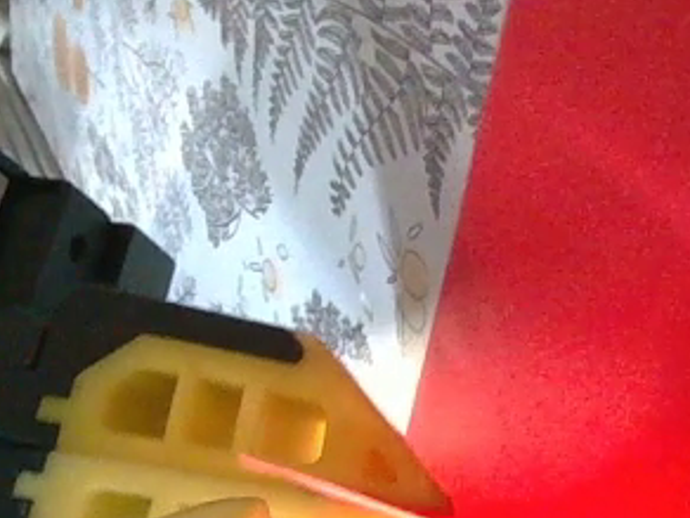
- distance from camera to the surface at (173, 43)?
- about 317 mm
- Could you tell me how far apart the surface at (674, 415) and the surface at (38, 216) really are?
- about 122 mm
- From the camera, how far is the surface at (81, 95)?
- about 453 mm
